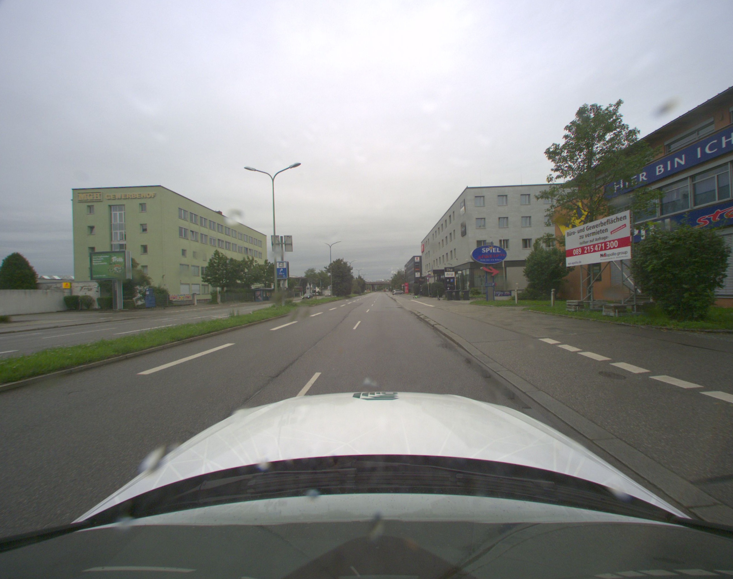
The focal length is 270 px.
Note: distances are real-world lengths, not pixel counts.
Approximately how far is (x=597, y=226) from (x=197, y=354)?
43.9ft

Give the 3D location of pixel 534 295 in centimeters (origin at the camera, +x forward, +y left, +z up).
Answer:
(2235, -1327, -57)

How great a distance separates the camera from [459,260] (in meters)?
43.4

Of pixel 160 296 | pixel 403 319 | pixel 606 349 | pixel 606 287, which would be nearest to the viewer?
pixel 606 349

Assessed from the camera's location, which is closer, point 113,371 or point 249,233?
point 113,371

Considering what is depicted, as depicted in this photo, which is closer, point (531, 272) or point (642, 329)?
point (642, 329)

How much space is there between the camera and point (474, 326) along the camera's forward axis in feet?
32.4

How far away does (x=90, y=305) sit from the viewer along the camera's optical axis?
30.0m

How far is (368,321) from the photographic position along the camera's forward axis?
1405 centimetres

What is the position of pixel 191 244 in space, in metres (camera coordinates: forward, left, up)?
(50.49, 33.26, 7.80)

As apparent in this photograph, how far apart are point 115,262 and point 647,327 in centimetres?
3844

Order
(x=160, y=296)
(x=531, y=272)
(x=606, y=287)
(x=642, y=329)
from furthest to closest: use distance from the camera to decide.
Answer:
1. (x=160, y=296)
2. (x=531, y=272)
3. (x=606, y=287)
4. (x=642, y=329)

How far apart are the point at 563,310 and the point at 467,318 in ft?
12.2

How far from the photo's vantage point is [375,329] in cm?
1082

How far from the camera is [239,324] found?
11791mm

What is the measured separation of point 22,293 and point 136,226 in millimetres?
20744

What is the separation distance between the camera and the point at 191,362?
599 cm

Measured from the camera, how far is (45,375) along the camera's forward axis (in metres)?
4.89

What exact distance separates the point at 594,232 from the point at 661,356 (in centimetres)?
652

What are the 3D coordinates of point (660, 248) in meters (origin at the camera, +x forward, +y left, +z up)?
(7.42, -7.81, 1.05)

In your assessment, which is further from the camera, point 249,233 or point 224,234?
point 249,233

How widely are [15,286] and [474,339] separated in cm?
4506

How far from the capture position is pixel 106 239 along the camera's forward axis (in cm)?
4390
